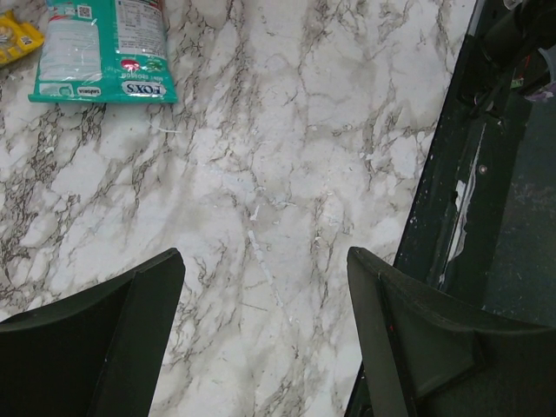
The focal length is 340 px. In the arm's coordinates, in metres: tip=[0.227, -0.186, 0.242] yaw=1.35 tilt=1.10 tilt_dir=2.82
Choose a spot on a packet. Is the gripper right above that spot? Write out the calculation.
Packet: pixel (102, 56)
Spot straight below the gripper: (232, 274)
Error right in the picture ≈ -0.140 m
Error up in the picture ≈ 0.216 m
Picture right, in the arm's axes = (cos(yaw), sin(yaw)) = (cos(1.35), sin(1.35)) = (0.219, 0.976)
Picture up, in the arm's axes = (-sin(yaw), cos(yaw)) = (-0.976, 0.219)
Move = error right × picture right + error up × picture up = -0.140 × (0.219, 0.976) + 0.216 × (-0.976, 0.219) = (-0.241, -0.089) m
Goal = tip + move = (0.227, -0.186) + (-0.241, -0.089) = (-0.014, -0.275) m
Distance to move = √((-0.241)² + (-0.089)²) = 0.257 m
Lined up (within 0.02 m)? 0.257 ≥ 0.02, so no
